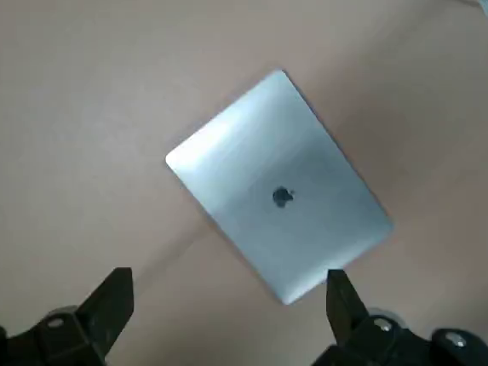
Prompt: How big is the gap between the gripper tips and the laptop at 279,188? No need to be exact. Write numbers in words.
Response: Fourteen inches

